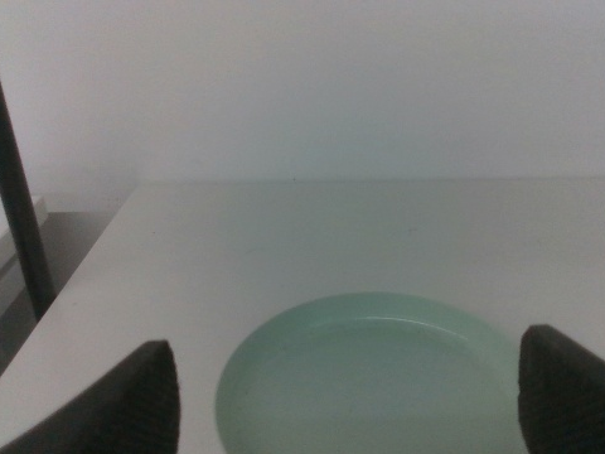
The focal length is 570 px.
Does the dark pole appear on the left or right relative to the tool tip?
left

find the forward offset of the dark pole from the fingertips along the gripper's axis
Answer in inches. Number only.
11.7

